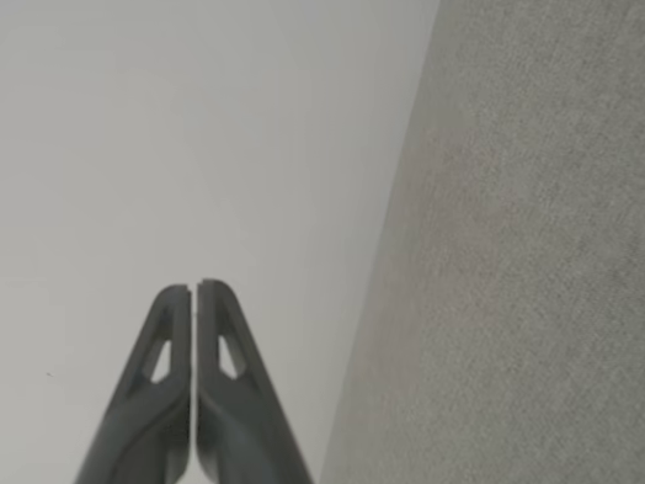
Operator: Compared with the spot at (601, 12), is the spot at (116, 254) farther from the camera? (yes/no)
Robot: Yes
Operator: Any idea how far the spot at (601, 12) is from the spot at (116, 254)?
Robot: The vector from the spot at (601, 12) to the spot at (116, 254) has a length of 0.458 metres.
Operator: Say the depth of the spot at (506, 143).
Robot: From the lens, the spot at (506, 143) is about 0.288 metres away.
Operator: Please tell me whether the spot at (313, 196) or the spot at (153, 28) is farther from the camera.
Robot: Comparing the spot at (313, 196) with the spot at (153, 28), the object at greater depth is the spot at (313, 196).
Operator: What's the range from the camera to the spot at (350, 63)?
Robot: From where the picture was taken, the spot at (350, 63) is about 0.540 metres away.
